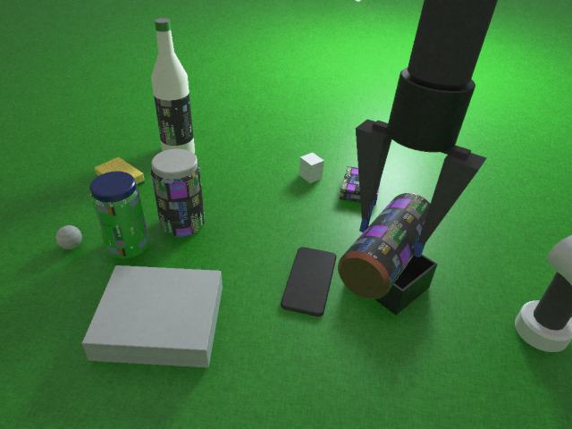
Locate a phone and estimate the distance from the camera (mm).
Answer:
(309, 281), 770 mm

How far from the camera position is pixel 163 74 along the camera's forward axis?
934mm

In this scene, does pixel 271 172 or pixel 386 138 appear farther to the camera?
pixel 271 172

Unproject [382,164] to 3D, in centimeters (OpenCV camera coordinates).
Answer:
(9.1, -4.8, 44.2)

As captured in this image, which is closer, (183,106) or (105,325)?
(105,325)

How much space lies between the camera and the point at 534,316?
0.697 meters

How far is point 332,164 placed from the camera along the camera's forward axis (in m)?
1.069

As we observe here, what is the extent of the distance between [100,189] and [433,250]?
592 millimetres

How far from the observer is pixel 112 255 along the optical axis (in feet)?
2.609

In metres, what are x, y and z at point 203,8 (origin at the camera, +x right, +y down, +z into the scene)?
(-0.365, -0.907, 2.012)

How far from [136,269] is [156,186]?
5.92 inches

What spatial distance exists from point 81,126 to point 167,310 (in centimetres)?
71.4

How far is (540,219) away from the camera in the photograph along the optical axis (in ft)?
3.078

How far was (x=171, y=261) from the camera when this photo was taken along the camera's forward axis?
2.639ft

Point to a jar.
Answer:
(178,192)

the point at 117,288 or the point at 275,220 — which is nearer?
the point at 117,288

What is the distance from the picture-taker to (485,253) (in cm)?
85.4

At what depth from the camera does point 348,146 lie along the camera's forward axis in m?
1.134

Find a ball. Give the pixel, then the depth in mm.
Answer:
(69, 237), 791 mm

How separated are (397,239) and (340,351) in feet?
0.959
